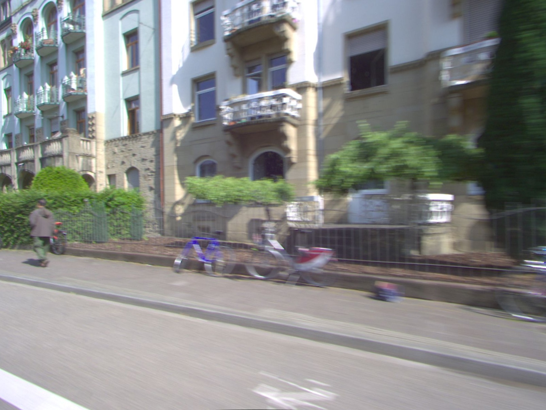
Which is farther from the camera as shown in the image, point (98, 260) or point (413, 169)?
point (98, 260)

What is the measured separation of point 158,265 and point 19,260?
4.78m

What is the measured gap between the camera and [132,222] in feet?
43.1

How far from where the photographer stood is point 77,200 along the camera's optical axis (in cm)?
1252

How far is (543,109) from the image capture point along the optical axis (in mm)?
4959

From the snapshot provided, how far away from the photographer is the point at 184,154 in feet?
52.8

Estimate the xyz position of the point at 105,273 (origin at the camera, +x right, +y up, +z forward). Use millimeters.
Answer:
(-3860, -1517, 7528)

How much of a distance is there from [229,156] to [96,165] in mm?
9332

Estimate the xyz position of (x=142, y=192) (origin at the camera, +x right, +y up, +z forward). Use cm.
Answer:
(-603, 55, 1517)

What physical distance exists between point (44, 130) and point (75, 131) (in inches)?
245

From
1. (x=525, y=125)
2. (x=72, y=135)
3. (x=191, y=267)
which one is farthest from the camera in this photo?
(x=72, y=135)

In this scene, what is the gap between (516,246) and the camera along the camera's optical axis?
5.36 metres

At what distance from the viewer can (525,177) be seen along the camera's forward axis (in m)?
5.08

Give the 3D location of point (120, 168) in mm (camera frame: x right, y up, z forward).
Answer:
(-8519, 1955, 18389)

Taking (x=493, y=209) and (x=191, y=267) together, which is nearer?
(x=493, y=209)

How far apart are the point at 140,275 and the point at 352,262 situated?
4.58 meters

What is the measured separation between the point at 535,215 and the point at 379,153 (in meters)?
2.57

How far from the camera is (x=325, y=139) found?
1254cm

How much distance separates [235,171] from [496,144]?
33.1 feet

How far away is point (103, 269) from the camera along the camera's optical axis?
8001 millimetres

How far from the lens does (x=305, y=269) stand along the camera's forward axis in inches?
235

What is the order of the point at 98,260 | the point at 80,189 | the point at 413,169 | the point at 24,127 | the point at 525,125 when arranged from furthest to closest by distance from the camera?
1. the point at 24,127
2. the point at 80,189
3. the point at 98,260
4. the point at 413,169
5. the point at 525,125
